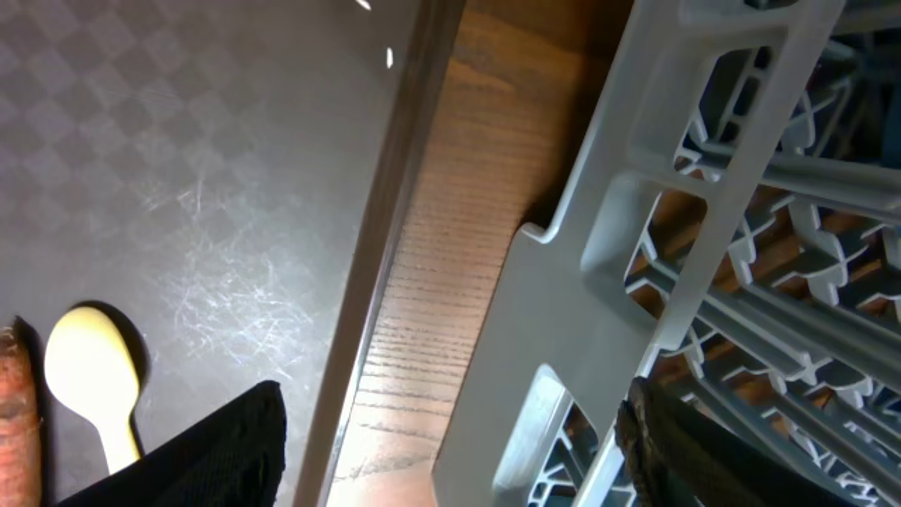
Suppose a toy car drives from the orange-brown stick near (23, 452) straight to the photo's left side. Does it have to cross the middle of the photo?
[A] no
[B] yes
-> [A]
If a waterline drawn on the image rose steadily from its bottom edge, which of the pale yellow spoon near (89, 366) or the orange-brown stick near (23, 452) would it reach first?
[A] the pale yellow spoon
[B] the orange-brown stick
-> [B]
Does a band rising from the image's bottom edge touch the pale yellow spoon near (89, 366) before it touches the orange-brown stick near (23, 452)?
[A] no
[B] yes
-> [A]
